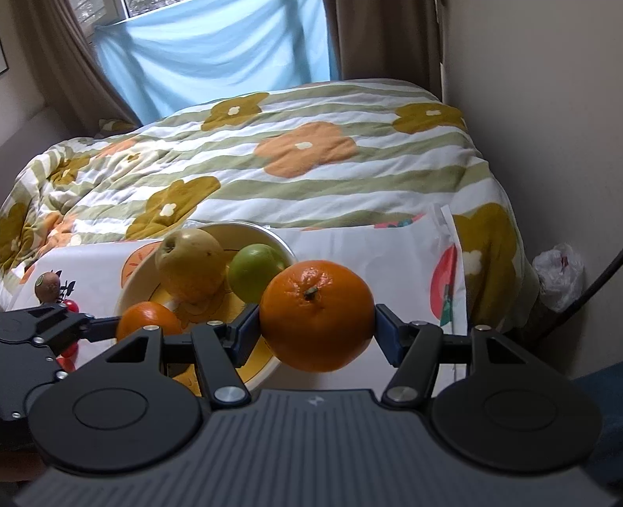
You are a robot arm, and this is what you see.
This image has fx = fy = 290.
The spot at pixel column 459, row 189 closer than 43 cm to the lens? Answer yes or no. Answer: No.
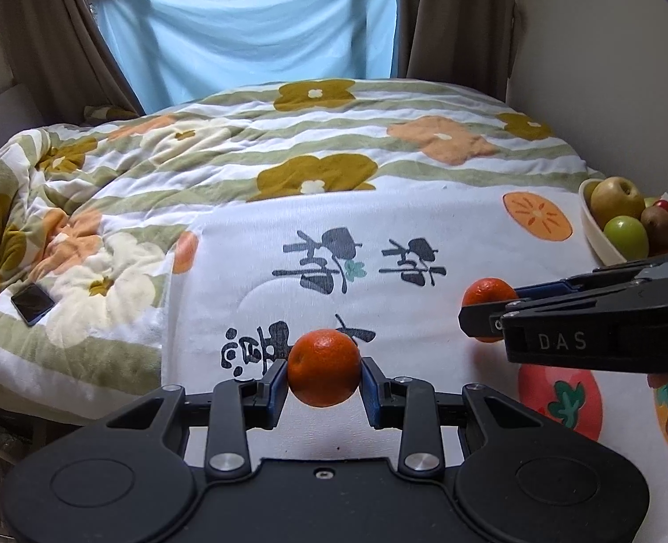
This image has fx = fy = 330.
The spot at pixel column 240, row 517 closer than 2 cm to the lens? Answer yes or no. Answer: No.
